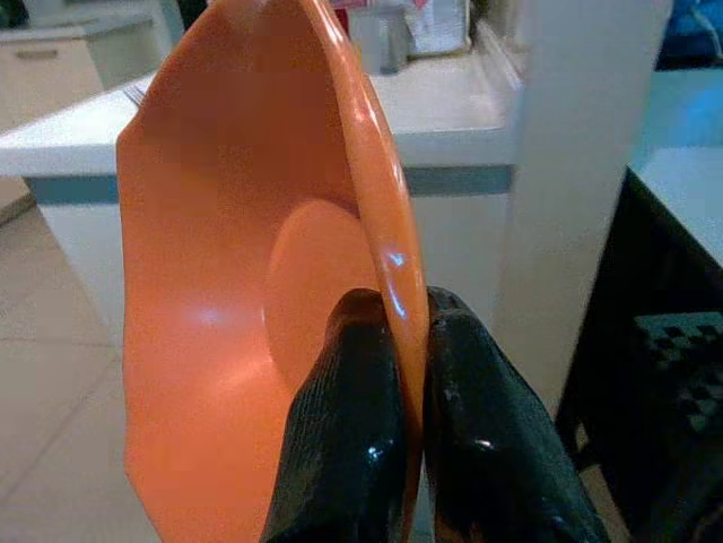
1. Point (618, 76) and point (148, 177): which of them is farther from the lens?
Looking at point (618, 76) and point (148, 177), the one further back is point (618, 76).
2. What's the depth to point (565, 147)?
The distance from the camera to point (565, 147) is 0.395 m.
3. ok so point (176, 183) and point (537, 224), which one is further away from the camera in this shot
In this photo, of point (176, 183) and point (537, 224), the more distant one is point (537, 224).
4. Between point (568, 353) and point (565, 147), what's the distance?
The estimated distance from point (565, 147) to point (568, 353) is 0.273 m.
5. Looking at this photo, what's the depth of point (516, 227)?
The camera is separated from point (516, 227) by 0.450 m.
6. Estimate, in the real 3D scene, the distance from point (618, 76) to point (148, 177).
The direct distance between point (618, 76) and point (148, 177) works out to 0.352 m.
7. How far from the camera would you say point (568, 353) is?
From the viewpoint of this photo, point (568, 353) is 0.550 m away.
